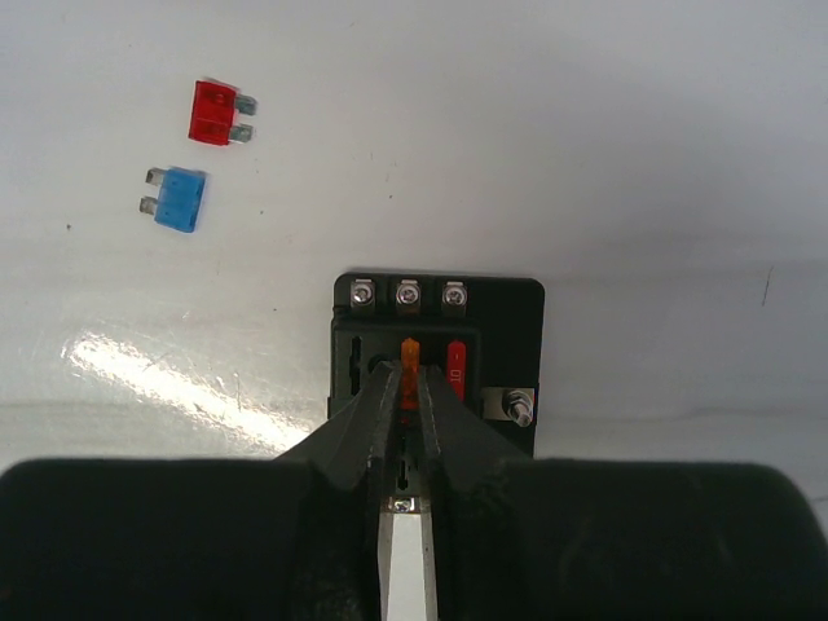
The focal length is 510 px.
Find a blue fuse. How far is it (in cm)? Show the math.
Pixel: (176, 206)
Edges: (165, 225), (178, 168)
Apparent size = √((178 - 165)² + (225 - 168)²) = 58 px
True size ≈ 1.9 cm
Depth = focal length × true size / apparent size = 510 × 1.9 / 58 = 16.7 cm
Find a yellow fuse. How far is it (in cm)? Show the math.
Pixel: (412, 352)
Edges: (410, 338), (410, 409)
Apparent size = 409 - 338 = 71 px
True size ≈ 2.2 cm
Depth = focal length × true size / apparent size = 510 × 2.2 / 71 = 15.8 cm
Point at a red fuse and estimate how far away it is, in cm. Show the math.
Pixel: (216, 102)
Edges: (218, 145), (227, 85)
Apparent size = √((227 - 218)² + (145 - 85)²) = 61 px
True size ≈ 1.9 cm
Depth = focal length × true size / apparent size = 510 × 1.9 / 61 = 15.9 cm
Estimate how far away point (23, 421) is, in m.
0.18
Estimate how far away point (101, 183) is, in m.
0.17
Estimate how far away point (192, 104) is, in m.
0.17
